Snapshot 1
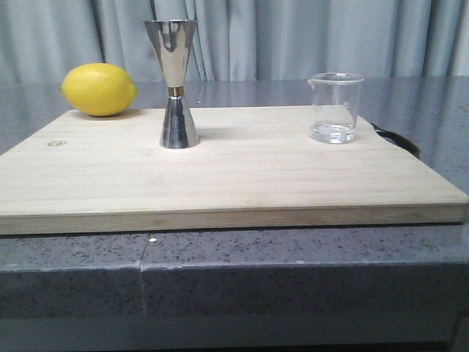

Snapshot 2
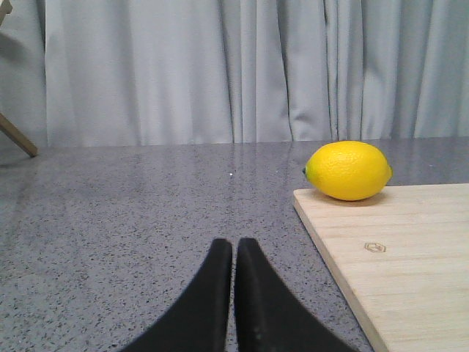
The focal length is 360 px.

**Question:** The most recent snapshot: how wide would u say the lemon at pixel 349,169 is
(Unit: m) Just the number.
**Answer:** 0.076

